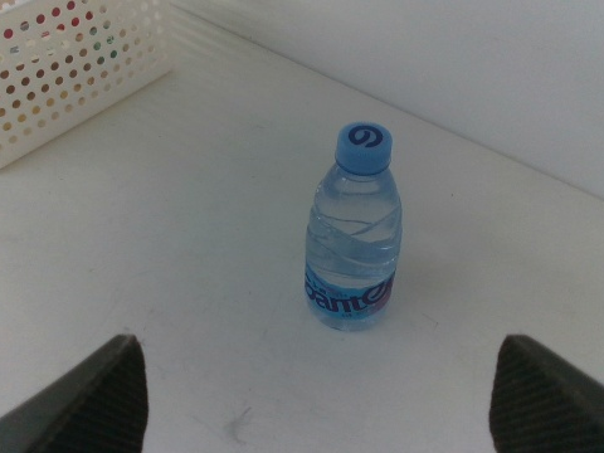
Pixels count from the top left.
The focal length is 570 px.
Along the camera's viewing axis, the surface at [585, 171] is 52.7 cm out.
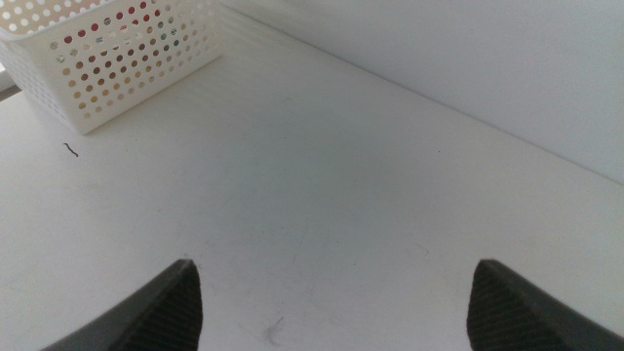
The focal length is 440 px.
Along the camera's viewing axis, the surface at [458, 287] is 42.1 cm out.
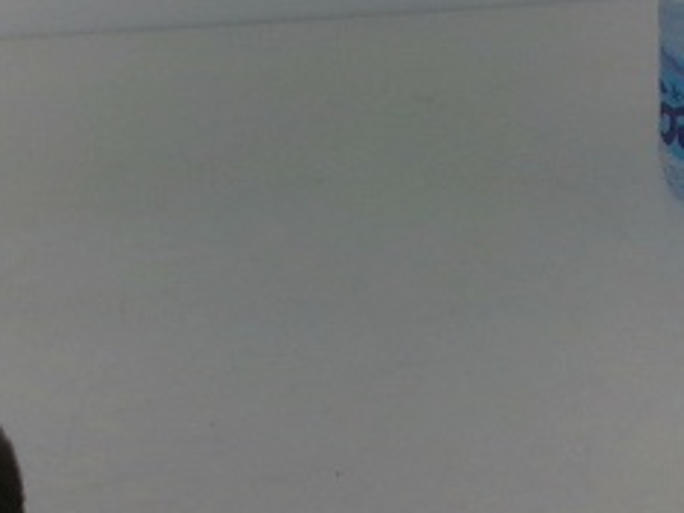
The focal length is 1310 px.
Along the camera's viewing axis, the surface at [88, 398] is 40.9 cm out.
